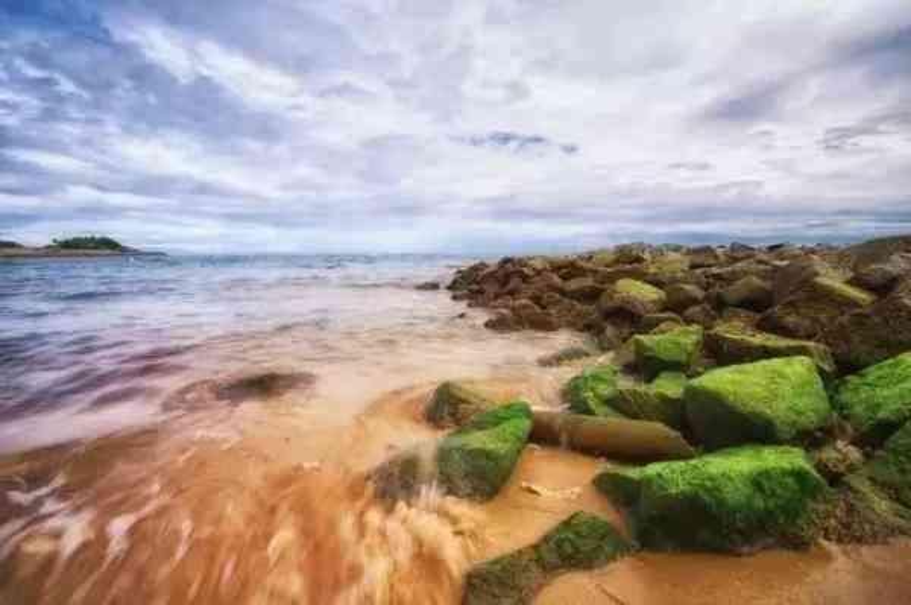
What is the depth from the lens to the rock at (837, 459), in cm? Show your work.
Edge pixels: (816, 469), (861, 450)
Physical size across the line of sight ≈ 25.8 cm
Apparent size = √((861 − 816)² + (469 − 450)²) = 49 px
Focal length ≈ 480 px
Distance = focal length × physical size ÷ apparent size = 480 × 25.8 ÷ 49 = 252.7 cm
